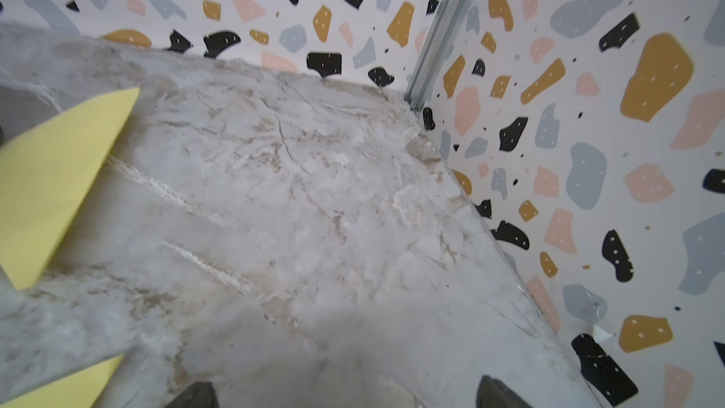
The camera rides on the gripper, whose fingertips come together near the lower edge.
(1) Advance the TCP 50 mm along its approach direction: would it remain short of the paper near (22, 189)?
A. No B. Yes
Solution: B. Yes
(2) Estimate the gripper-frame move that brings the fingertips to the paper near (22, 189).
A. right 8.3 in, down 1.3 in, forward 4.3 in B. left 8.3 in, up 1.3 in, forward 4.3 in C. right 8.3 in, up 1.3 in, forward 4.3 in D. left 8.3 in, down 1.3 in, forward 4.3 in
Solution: B. left 8.3 in, up 1.3 in, forward 4.3 in
